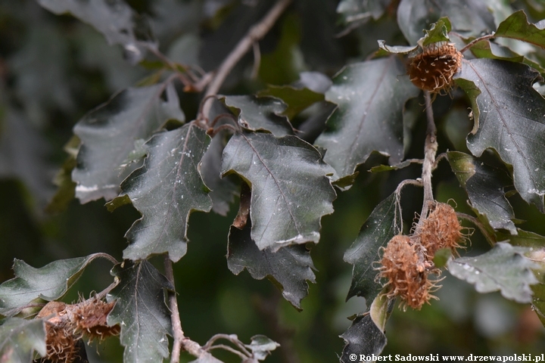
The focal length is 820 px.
max dimension of the brown seed capsule at x=406, y=272	2.5 cm.
the thin twig at x=428, y=157 width estimate	0.3 cm.
grip width for the brown seed capsule at x=406, y=272	1.6 cm.
est. length of the wavy-edged leaf at x=166, y=192	4.9 cm.
width of the wavy-edged leaf at x=166, y=192	3.2 cm.
